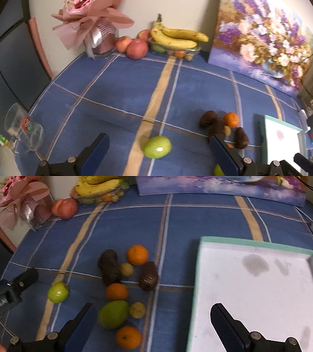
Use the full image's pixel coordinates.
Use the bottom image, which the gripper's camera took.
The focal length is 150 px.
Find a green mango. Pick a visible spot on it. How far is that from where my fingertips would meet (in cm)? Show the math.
Where the fingertips would meet: pixel (153, 304), depth: about 12.9 cm
Green mango: pixel (113, 314), depth: about 20.2 cm
Forward = object depth - fingertip depth = 20.2 - 12.9 = 7.3 cm
Right of the fingertips: about -5.8 cm
Down from the fingertips: about 3.7 cm
Total distance = sqrt(forward^2 + right^2 + down^2) = sqrt(7.3^2 + (-5.8)^2 + 3.7^2) = 10.0 cm
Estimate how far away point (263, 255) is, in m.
0.237
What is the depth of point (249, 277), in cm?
22.0
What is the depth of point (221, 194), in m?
0.372
